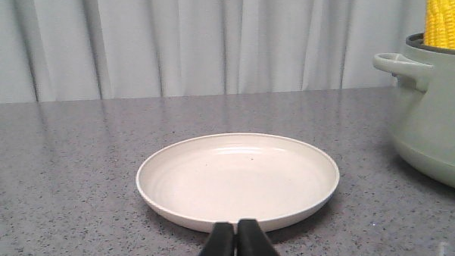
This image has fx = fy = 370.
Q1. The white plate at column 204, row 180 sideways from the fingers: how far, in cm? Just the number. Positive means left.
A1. +2.6

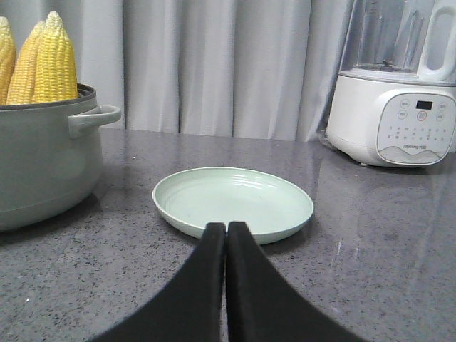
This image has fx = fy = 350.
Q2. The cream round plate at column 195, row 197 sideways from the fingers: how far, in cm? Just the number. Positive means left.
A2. +4.0

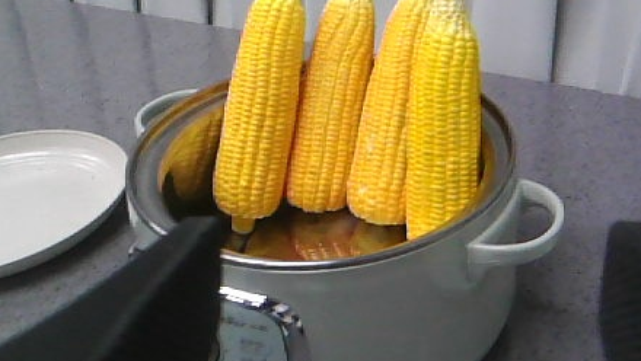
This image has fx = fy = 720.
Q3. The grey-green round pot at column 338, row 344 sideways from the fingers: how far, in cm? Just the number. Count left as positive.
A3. +3.8

